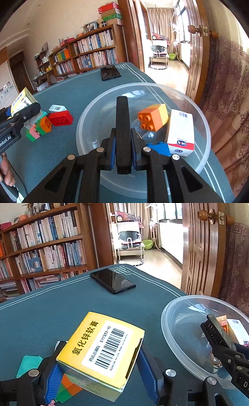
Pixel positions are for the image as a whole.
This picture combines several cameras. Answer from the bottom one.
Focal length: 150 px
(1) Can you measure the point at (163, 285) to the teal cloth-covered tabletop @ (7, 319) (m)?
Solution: 0.45 meters
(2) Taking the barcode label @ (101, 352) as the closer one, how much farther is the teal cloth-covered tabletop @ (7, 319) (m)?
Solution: 0.22 meters
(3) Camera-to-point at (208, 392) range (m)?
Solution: 0.06 meters
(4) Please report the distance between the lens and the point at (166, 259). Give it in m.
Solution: 3.41 meters
